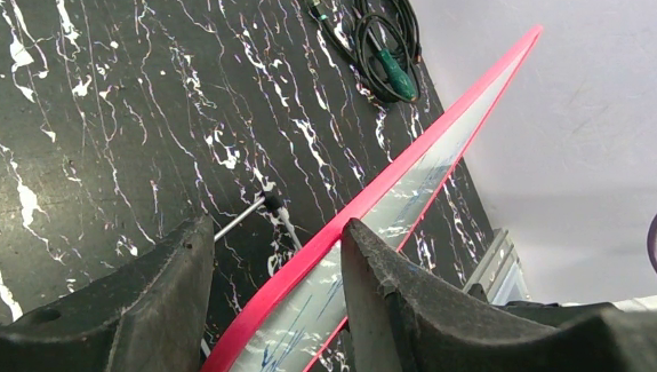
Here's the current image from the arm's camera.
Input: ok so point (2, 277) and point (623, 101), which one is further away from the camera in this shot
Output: Point (623, 101)
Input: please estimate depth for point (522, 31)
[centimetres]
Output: About 82.2 centimetres
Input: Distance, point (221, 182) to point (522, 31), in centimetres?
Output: About 60.8 centimetres
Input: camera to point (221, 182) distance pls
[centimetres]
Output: About 45.4 centimetres
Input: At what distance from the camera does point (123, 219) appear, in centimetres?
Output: About 36.8 centimetres
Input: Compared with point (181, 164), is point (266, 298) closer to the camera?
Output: Yes
